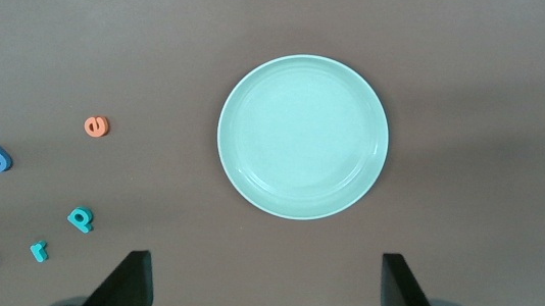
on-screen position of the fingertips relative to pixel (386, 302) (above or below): Above.
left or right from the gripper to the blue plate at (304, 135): Right.
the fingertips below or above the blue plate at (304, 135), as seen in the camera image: Below.
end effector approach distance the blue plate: 0.319 metres.
